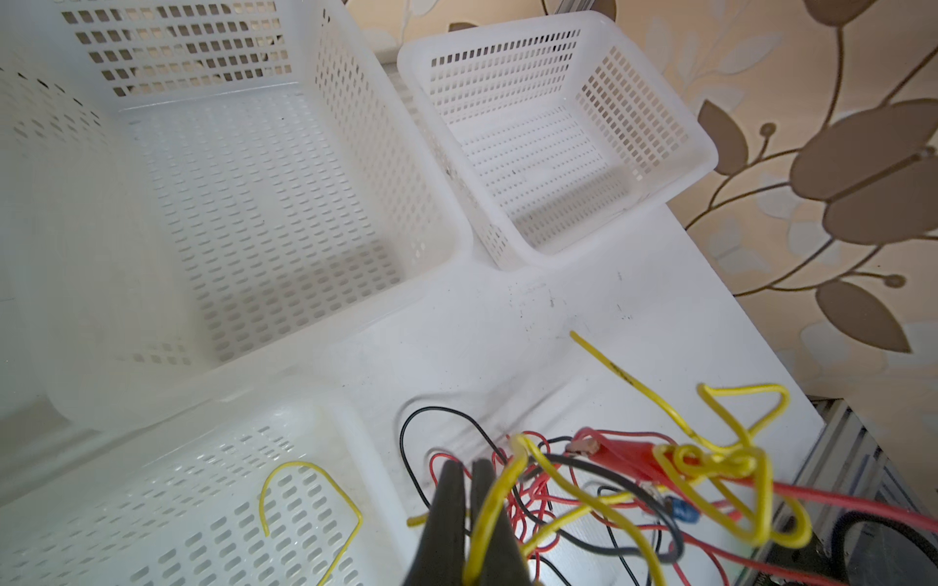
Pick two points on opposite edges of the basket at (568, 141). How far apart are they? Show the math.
Real span ≈ 26.6 cm
Edge pixels: (488, 26), (621, 229)
Span in pixels = √((621 − 488)² + (229 − 26)²) = 243 px
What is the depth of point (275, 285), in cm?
30.8
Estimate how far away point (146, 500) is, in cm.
18.9
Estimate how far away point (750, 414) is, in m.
0.43
